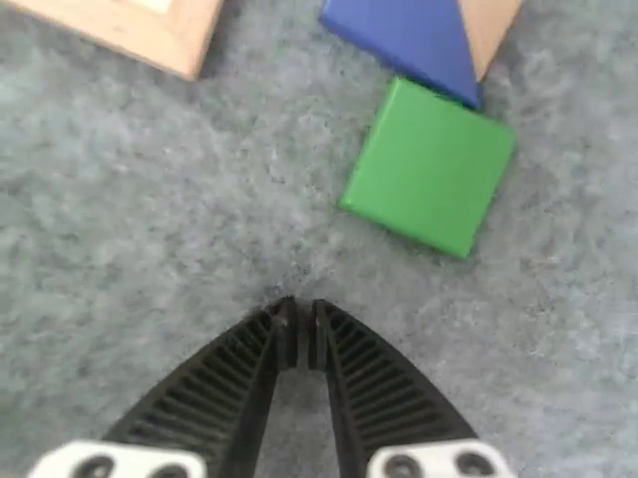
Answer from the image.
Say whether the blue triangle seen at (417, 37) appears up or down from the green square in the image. Up.
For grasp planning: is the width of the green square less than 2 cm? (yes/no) No.
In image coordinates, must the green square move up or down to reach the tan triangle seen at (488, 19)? Up.
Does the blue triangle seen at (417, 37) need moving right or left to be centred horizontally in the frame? Left.
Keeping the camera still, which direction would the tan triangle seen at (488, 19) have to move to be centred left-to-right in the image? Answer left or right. Left.
